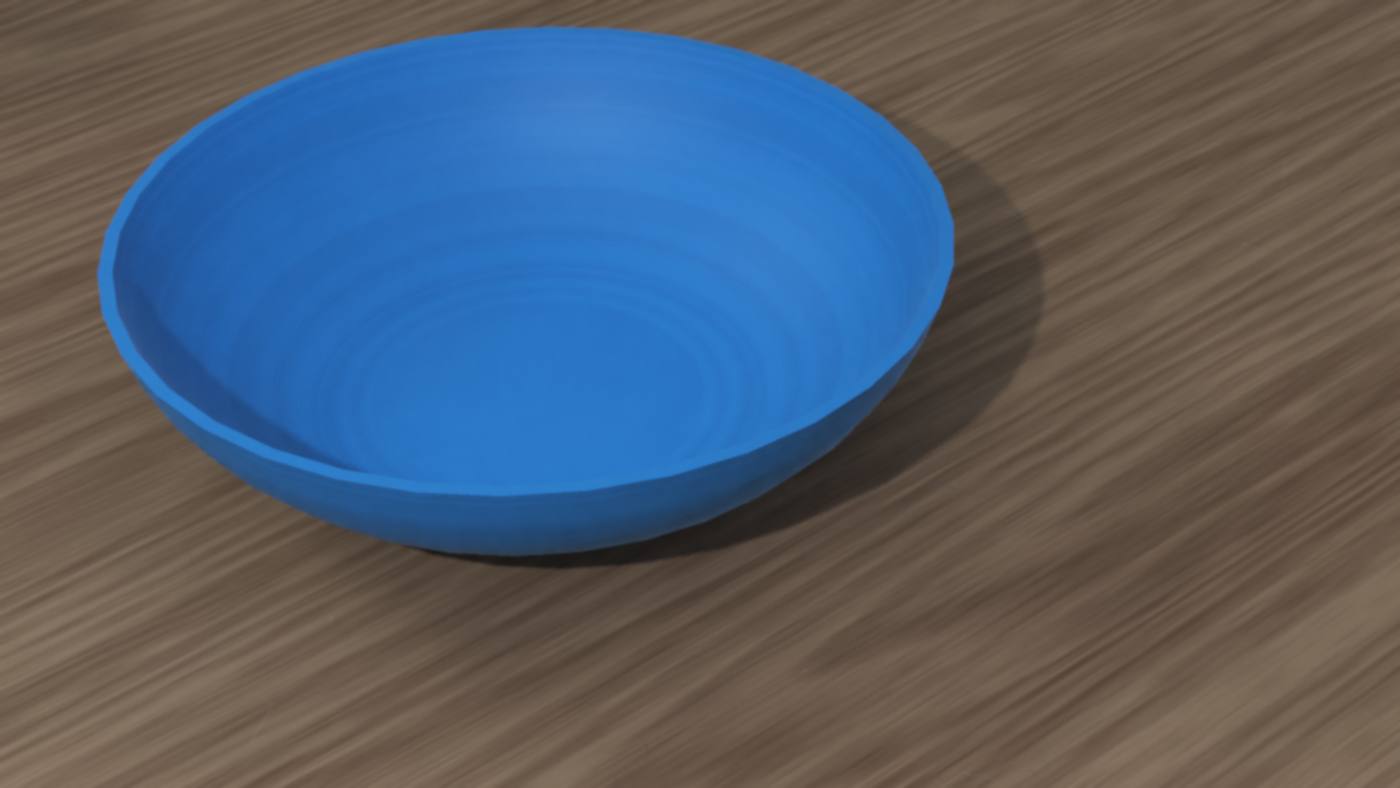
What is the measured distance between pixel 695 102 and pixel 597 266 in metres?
0.046

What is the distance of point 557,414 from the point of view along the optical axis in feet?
1.730

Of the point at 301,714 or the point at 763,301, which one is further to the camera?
the point at 763,301

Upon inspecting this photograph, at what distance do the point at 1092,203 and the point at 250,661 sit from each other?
251mm

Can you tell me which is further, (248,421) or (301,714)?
(248,421)

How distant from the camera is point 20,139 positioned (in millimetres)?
634

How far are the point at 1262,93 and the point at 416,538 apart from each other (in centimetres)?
30.3

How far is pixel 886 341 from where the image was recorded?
1.669 feet

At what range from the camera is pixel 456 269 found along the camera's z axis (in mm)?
569

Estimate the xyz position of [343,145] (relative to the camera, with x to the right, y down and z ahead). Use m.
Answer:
(-0.085, -0.059, 0.568)

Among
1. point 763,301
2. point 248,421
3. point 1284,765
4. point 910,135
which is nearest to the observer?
point 1284,765

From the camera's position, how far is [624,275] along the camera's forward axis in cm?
56.9

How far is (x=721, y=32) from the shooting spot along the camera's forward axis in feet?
2.223

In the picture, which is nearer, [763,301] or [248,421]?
[248,421]

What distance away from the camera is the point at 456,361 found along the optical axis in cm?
54.4

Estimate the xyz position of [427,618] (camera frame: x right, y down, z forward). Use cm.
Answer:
(-5.5, 4.5, 48.0)

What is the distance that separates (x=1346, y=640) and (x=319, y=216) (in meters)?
0.253

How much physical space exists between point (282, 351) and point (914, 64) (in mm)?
214

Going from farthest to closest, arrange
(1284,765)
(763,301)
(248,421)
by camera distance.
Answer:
(763,301), (248,421), (1284,765)

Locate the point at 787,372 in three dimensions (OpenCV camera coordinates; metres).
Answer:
(0.020, -0.005, 0.531)

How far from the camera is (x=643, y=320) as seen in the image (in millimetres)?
556

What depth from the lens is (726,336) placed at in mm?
549

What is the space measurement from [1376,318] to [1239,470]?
0.071 metres
